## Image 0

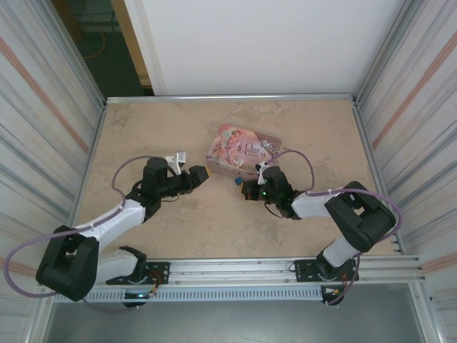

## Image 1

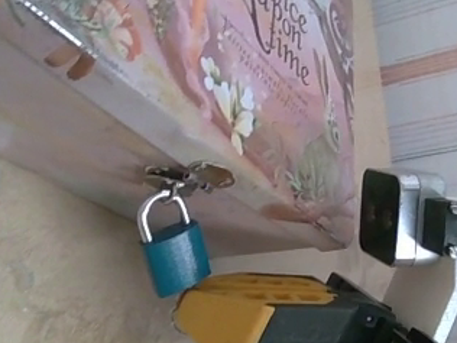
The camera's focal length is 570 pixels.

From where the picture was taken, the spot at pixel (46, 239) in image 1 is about twenty-four centimetres away.
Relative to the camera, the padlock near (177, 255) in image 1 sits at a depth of twenty-two centimetres.
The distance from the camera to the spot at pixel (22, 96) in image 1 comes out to eighteen centimetres.
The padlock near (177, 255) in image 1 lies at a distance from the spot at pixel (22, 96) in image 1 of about eight centimetres.
